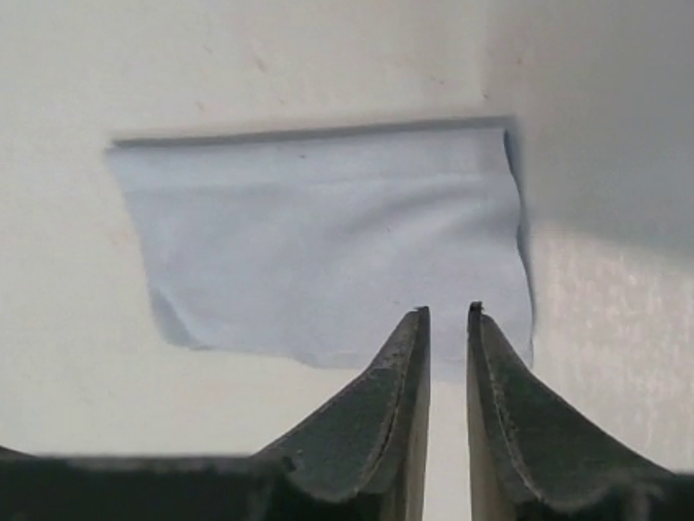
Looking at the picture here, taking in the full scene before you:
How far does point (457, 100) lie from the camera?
16.6 cm

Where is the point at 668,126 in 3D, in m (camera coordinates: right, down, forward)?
(0.068, -0.028, 0.141)

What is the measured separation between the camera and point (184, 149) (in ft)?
0.72

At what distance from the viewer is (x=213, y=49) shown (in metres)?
0.20

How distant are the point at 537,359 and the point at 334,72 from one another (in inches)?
3.59

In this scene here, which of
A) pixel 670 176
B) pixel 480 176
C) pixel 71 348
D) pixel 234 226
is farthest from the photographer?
pixel 71 348

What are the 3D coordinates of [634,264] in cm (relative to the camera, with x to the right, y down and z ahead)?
(6.7, 0.1, 15.7)

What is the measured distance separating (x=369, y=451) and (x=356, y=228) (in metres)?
0.12

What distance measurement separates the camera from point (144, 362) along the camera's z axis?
0.906 ft

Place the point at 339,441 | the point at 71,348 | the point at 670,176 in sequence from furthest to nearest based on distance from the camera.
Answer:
1. the point at 71,348
2. the point at 670,176
3. the point at 339,441

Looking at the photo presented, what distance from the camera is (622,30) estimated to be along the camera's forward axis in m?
0.14

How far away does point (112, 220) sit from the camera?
0.829 ft

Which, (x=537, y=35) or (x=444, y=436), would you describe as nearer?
(x=537, y=35)

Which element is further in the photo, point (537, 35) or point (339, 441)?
point (537, 35)

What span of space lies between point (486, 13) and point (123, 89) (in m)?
0.12

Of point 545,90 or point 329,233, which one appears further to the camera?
point 329,233

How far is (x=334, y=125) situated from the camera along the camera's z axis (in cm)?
18.8

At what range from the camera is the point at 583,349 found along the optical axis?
173mm

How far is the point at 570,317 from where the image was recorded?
6.75 inches

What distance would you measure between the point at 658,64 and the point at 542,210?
0.04 meters

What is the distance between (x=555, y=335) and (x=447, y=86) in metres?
0.07

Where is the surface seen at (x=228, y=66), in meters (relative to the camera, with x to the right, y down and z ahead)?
(-0.032, -0.053, 0.199)

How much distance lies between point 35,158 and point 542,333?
0.19m
